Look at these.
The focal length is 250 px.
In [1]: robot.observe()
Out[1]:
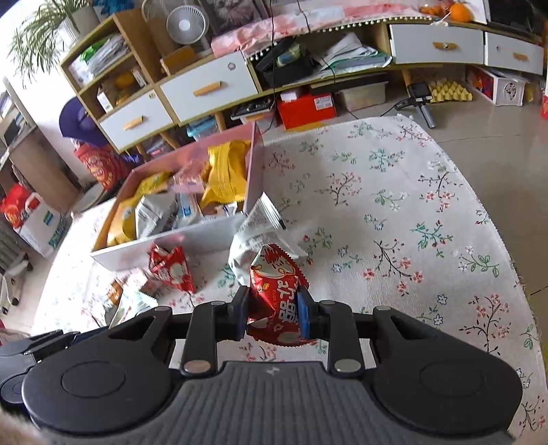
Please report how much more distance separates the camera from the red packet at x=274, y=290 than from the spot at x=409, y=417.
9.3 cm.
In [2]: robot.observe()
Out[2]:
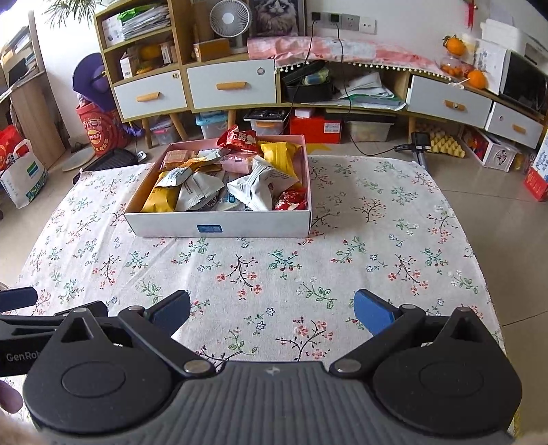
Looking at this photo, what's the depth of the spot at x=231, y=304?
26.4 cm.
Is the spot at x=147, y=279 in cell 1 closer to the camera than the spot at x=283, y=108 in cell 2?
Yes.
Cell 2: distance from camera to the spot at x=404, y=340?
6.7 cm.
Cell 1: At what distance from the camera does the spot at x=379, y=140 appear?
31.6 cm.
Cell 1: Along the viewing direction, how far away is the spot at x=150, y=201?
29.9 cm.
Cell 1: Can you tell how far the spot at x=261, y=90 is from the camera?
88.6 cm.
